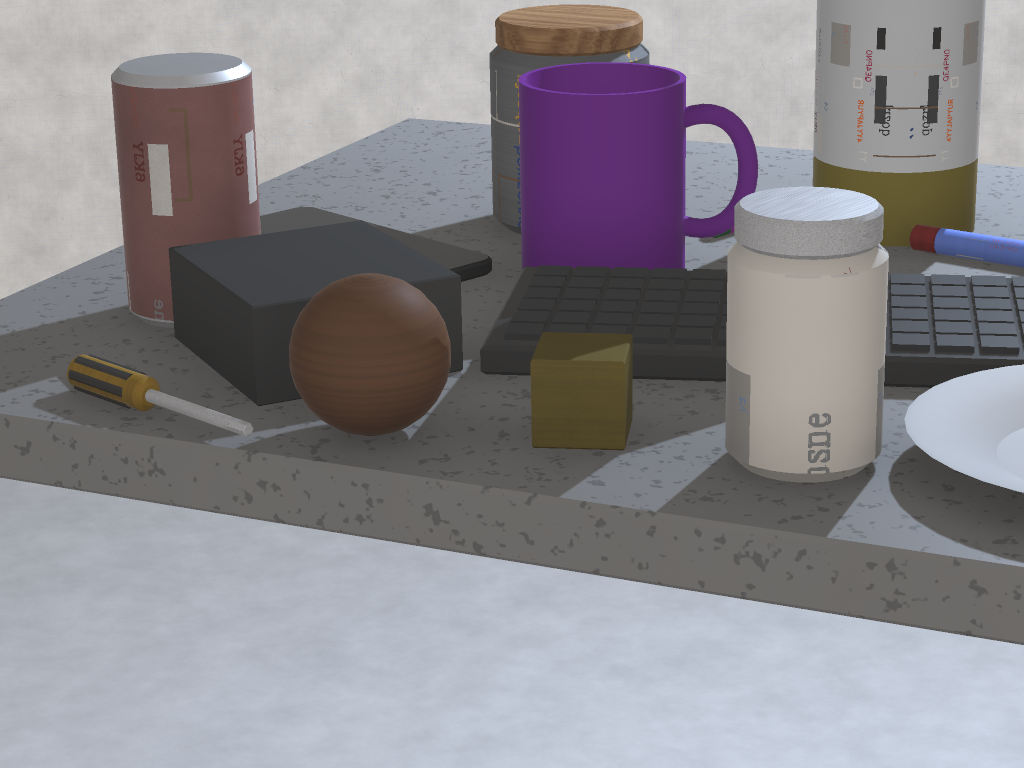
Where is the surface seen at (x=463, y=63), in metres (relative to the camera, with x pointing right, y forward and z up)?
(-0.077, 3.603, 0.511)

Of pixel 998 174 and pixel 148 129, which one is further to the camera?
pixel 998 174

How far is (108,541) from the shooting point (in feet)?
9.115

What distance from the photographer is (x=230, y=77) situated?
105.2cm

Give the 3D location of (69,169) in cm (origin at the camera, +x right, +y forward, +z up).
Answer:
(-70.8, 361.5, 34.3)

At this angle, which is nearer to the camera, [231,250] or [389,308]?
[389,308]

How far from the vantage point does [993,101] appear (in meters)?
3.681

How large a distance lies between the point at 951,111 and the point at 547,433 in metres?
0.376

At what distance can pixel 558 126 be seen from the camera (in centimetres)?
110.5

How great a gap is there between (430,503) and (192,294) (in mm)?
200

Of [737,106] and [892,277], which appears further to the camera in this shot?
[737,106]

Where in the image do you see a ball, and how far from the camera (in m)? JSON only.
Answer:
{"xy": [370, 354], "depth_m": 0.897}

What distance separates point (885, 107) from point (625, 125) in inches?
6.20

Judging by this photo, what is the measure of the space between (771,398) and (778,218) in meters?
0.070

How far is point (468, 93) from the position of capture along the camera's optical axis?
11.873 feet

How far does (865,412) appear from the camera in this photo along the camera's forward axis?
869mm

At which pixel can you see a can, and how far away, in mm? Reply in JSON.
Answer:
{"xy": [181, 164], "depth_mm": 1051}

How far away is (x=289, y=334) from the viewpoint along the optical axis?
0.969 metres

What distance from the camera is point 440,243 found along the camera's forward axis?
46.74 inches
